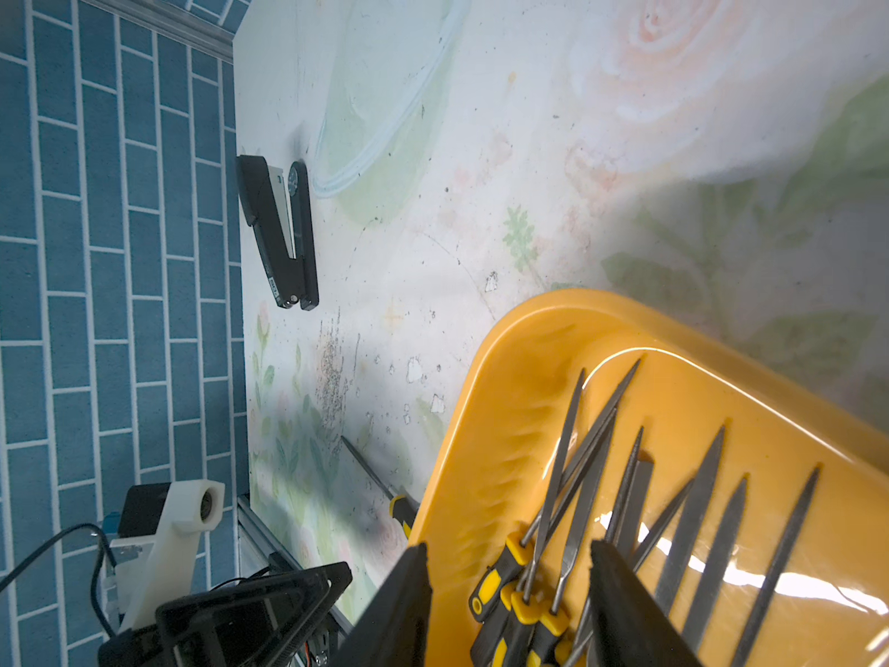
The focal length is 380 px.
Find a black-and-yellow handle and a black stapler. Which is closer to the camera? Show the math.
Black-and-yellow handle: pixel (514, 559), depth ≈ 20.4 cm
Black stapler: pixel (280, 220), depth ≈ 39.4 cm
Compare the depths: 20.4 < 39.4
Closer to the camera: black-and-yellow handle
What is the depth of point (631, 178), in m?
0.170
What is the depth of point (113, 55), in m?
0.542
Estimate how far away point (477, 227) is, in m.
0.237
